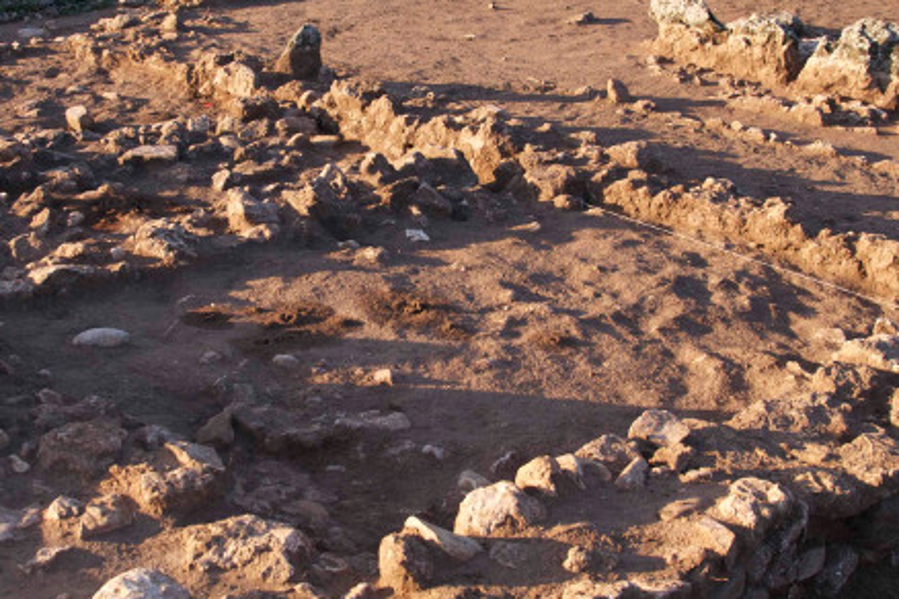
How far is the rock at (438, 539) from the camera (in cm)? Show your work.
Edges: (403, 524), (479, 554)
Physical span ~ 26.9 cm
Span in pixels = sqrt((479 - 403)**2 + (554 - 524)**2) = 82 px
Focal length ~ 1140 px
Distance = focal length * physical span / span in pixels = 1140 * 26.9 / 82 = 374.0 cm
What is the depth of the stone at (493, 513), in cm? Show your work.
Edges: (454, 517), (544, 510)
Physical span ~ 30.7 cm
Span in pixels = sqrt((544 - 454)**2 + (517 - 510)**2) = 90 px
Distance = focal length * physical span / span in pixels = 1140 * 30.7 / 90 = 388.9 cm
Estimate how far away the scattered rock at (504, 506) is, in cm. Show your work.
Edges: (455, 518), (544, 511)
Physical span ~ 30.8 cm
Span in pixels = sqrt((544 - 455)**2 + (518 - 511)**2) = 89 px
Distance = focal length * physical span / span in pixels = 1140 * 30.8 / 89 = 394.5 cm
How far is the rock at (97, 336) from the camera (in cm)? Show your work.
Edges: (73, 338), (130, 337)
Physical span ~ 27.7 cm
Span in pixels = sqrt((130 - 73)**2 + (338 - 337)**2) = 57 px
Distance = focal length * physical span / span in pixels = 1140 * 27.7 / 57 = 554.0 cm
